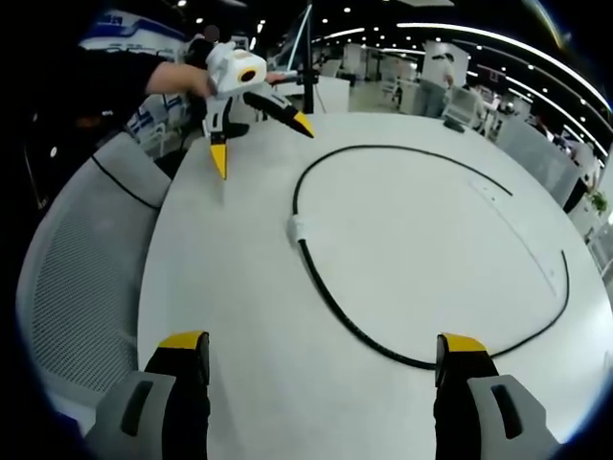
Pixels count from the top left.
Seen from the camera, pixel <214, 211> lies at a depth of 26.1 centimeters.
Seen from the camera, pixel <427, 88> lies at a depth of 229.3 centimeters.
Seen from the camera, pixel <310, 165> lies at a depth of 32.5 centimeters.
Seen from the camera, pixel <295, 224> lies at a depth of 21.6 centimeters.
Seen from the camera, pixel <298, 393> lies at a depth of 12.2 centimeters.
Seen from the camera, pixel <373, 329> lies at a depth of 15.7 centimeters.
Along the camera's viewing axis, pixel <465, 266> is 19.3 centimeters out.
